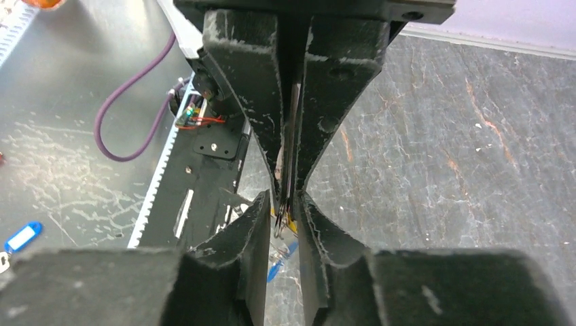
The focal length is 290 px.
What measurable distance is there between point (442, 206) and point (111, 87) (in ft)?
1.908

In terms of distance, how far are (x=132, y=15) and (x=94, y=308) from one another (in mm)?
688

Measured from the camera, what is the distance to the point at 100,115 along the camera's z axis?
1.168 ft

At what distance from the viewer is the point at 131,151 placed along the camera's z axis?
1.527 feet

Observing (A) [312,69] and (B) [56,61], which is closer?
(A) [312,69]

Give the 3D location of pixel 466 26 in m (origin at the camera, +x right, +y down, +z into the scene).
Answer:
(0.383, -0.292, 0.619)

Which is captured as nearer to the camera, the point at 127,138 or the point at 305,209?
the point at 305,209

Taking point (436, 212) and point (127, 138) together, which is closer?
point (436, 212)

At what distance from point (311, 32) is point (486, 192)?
1.611 ft

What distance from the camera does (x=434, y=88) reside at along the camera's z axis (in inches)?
20.80

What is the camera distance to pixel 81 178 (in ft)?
1.458

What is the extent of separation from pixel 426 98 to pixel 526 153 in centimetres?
18.4

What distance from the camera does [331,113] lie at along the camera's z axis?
11.1 cm

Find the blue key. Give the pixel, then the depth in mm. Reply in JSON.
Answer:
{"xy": [275, 269], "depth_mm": 405}

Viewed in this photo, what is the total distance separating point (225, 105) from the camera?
0.447 metres

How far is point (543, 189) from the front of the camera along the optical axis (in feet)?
1.510

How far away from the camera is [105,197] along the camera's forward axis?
434 mm

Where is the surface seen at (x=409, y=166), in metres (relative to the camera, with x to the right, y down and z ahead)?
(0.197, 0.004, 0.470)
